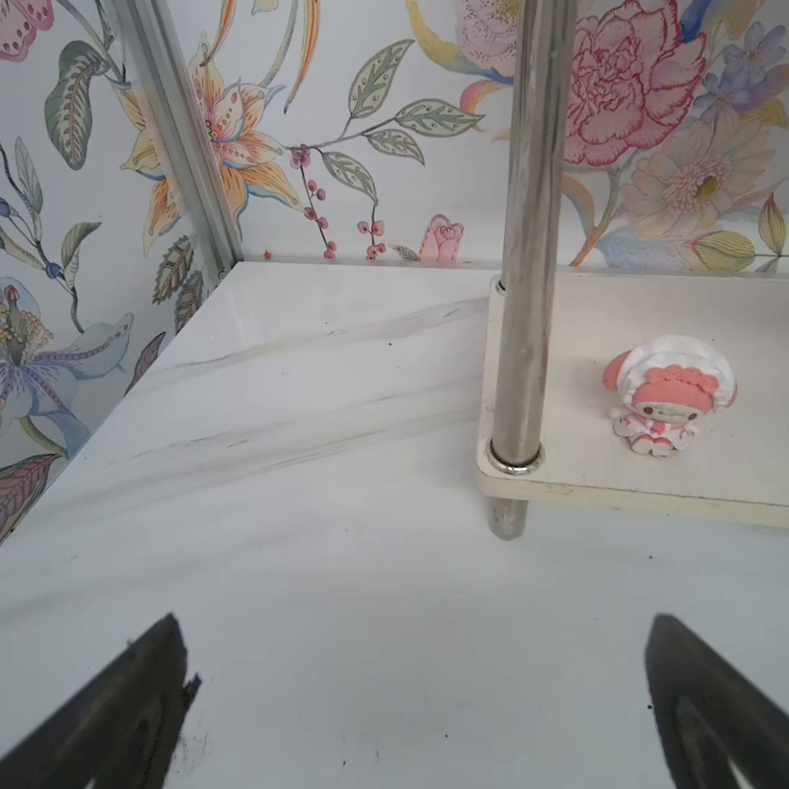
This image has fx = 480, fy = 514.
What's the lateral misalignment of the white-bonneted figurine @ (668, 395) relative to the jaws? Reply in plain English.
Answer: The TCP must translate sideways to align with the white-bonneted figurine @ (668, 395), by 4.8 in right.
Advance the TCP 9 in along its approach direction: would it remain short of the white-bonneted figurine @ (668, 395)?
Answer: no
